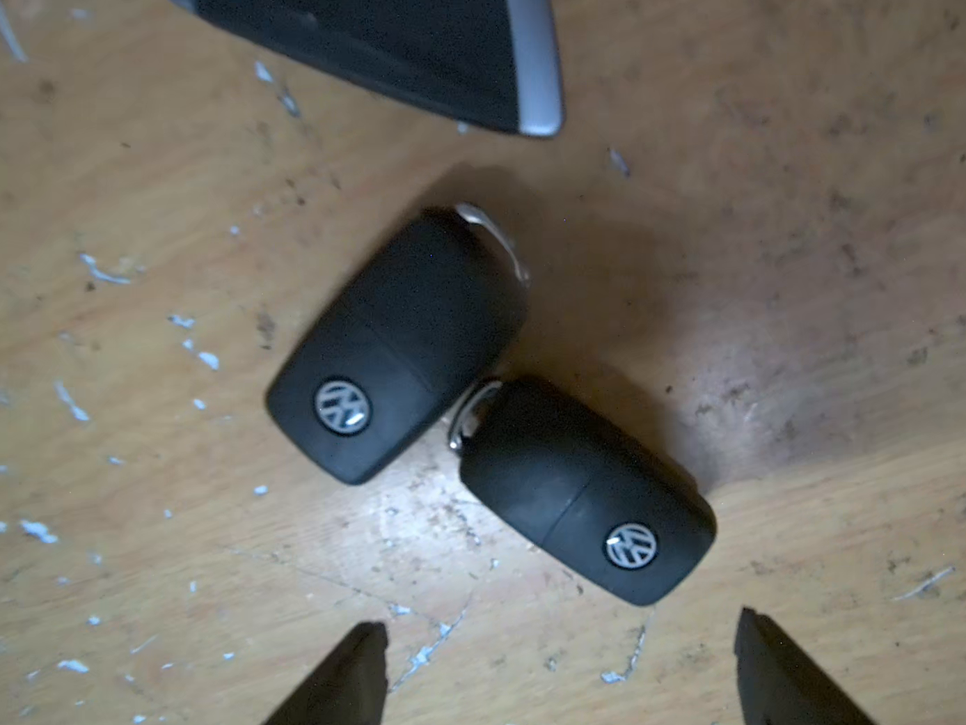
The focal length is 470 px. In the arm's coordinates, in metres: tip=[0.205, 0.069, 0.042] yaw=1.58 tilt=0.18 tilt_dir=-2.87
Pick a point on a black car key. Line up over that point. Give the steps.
Black car key: at (424, 319)
Going straight down, the gripper lands at: (559, 529)
Offset right in the image ≈ -0.029 m
Offset up in the image ≈ 0.058 m
Image right, in the arm's axes = (cos(yaw), sin(yaw)) = (cos(1.58), sin(1.58)) = (-0.009, 1.000)
Image up, in the arm's axes = (-sin(yaw), cos(yaw)) = (-1.000, -0.009)
Move = offset right × image right + offset up × image up = -0.029 × (-0.009, 1.000) + 0.058 × (-1.000, -0.009) = (-0.058, -0.030) m
New position = tip + move = (0.205, 0.069) + (-0.058, -0.030) = (0.147, 0.039) m
Length of the move = √((-0.058)² + (-0.030)²) = 0.065 m
Already lined up (within 0.02 m)? 0.065 ≥ 0.02, so no
